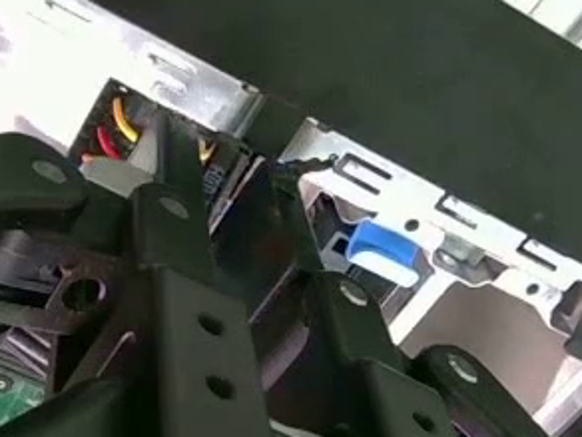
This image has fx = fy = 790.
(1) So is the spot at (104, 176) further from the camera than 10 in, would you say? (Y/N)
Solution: N.
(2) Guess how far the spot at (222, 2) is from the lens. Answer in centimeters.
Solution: Roughly 14.4 cm from the viewpoint.
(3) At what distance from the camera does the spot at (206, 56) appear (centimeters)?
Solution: Looks like 14.8 cm.
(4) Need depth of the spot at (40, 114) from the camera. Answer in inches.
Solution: I'd estimate 12.8 in.
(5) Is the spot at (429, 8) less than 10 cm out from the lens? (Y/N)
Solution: N.
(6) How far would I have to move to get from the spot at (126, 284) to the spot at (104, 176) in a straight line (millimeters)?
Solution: That's roughly 27 mm.
